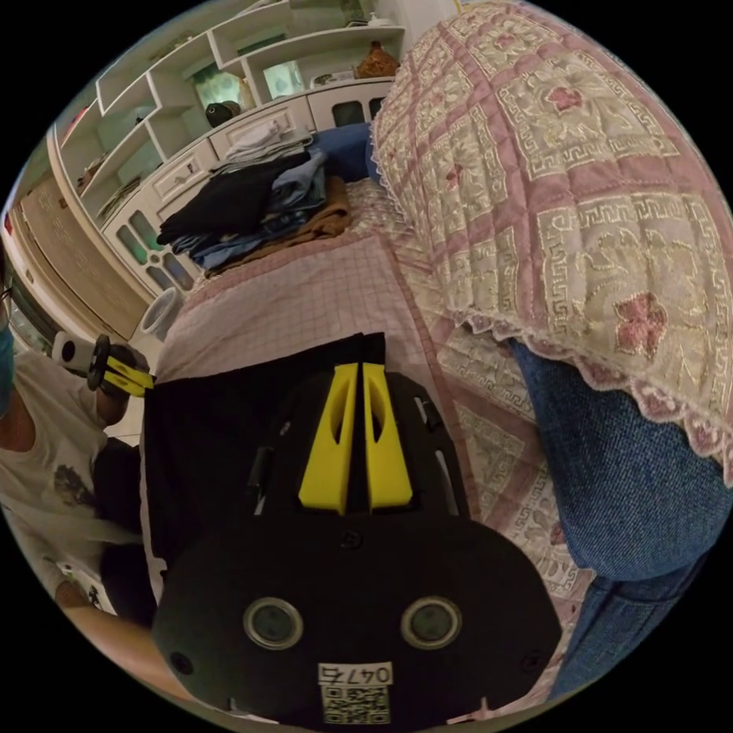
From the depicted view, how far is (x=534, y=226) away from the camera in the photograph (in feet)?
0.395

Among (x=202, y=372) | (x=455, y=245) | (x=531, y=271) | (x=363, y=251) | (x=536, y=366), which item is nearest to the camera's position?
(x=531, y=271)

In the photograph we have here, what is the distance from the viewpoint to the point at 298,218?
0.468 m

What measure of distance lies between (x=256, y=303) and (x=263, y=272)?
0.335 ft

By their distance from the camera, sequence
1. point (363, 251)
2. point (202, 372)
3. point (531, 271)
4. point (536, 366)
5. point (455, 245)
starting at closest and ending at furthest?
point (531, 271) → point (536, 366) → point (455, 245) → point (202, 372) → point (363, 251)

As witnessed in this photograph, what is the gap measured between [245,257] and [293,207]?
183 mm

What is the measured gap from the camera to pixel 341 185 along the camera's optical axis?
0.570 metres

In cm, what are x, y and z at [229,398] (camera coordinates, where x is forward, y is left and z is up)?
(27.4, 19.1, -4.5)

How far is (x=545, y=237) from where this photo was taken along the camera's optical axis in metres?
0.114

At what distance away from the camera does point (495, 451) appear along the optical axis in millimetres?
207

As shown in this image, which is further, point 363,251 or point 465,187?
point 363,251

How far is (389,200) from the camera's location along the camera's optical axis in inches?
20.31

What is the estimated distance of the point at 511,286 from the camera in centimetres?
15.8

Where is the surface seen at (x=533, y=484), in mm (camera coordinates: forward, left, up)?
(180, -183, -128)

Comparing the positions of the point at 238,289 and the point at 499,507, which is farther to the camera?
the point at 238,289

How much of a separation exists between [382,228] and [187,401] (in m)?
0.510

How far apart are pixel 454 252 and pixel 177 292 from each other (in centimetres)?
183.8

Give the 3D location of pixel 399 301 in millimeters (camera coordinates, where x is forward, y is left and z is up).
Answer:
(322, -50, 97)

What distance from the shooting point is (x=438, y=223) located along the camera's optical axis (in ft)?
0.829

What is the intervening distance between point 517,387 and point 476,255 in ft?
0.529

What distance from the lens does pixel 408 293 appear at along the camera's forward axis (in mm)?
329

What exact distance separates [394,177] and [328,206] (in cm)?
18.3

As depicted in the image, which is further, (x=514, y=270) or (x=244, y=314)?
(x=244, y=314)
